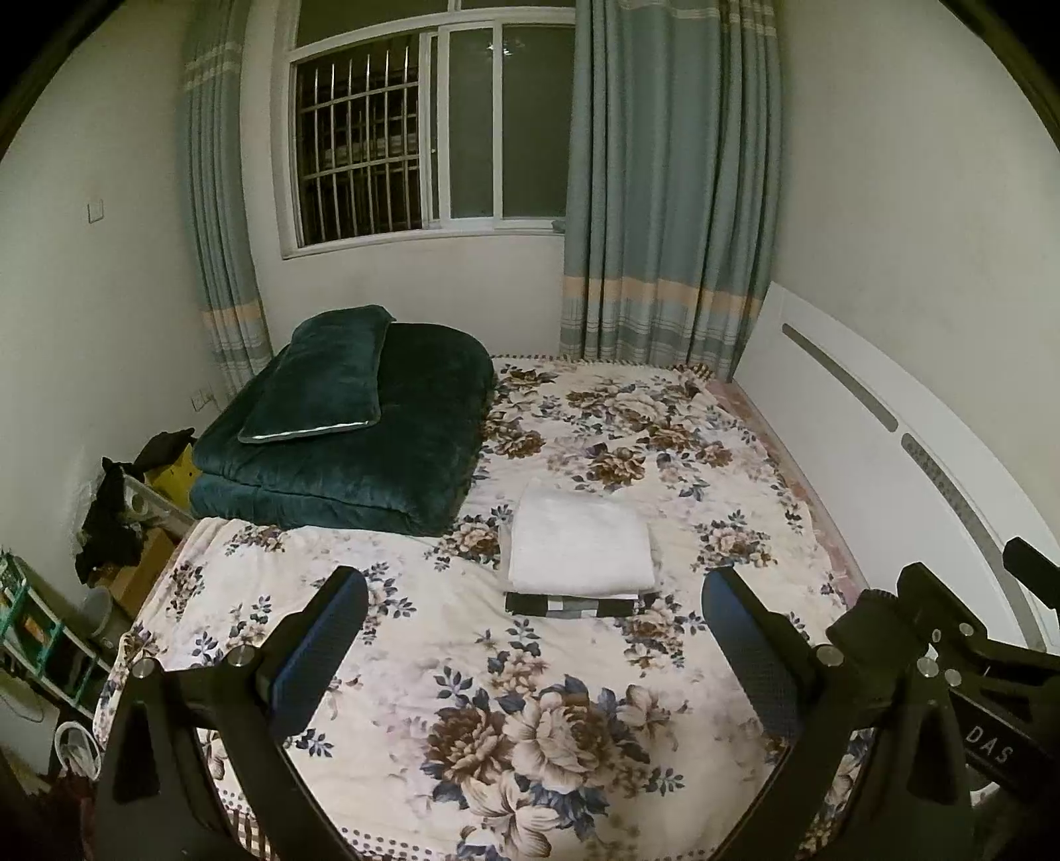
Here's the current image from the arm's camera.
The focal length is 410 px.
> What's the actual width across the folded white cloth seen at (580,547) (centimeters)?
Approx. 25.2 centimeters.
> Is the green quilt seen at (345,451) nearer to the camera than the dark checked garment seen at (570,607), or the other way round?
The dark checked garment.
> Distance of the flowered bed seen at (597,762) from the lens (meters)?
Approx. 0.510 meters.
